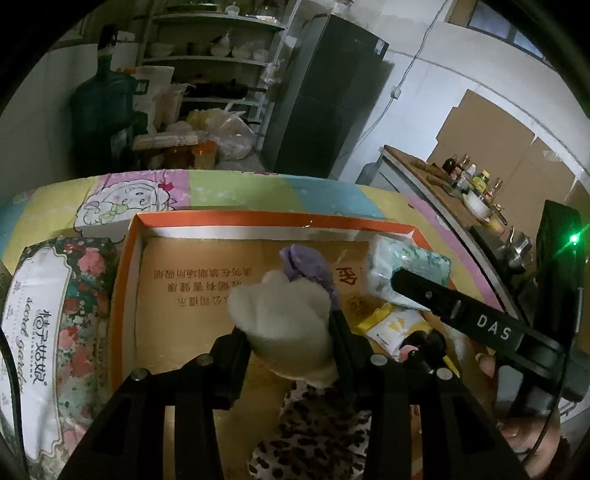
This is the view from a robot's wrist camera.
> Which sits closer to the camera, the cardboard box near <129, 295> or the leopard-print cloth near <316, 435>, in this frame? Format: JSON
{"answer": "leopard-print cloth"}
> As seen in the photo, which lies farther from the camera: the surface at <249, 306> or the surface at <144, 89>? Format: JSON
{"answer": "surface at <144, 89>"}
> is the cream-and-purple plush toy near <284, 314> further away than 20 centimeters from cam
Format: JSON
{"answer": false}
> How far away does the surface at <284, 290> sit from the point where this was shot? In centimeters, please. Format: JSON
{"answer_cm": 11.5}
